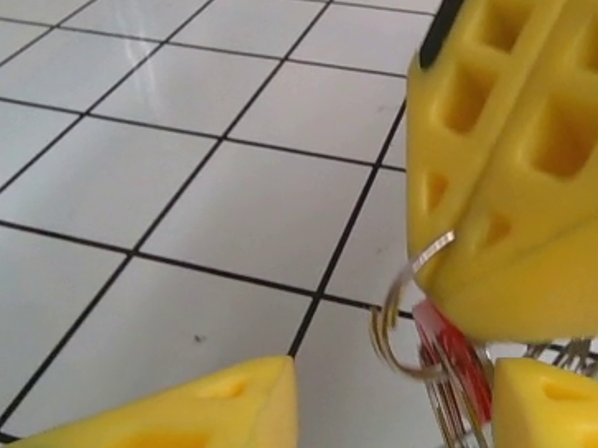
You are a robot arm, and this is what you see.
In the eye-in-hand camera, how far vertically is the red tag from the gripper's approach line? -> It's 0.3cm up.
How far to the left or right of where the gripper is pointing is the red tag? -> Looks like 0.6cm to the right.
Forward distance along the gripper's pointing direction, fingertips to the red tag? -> 0.9cm in the pointing direction.
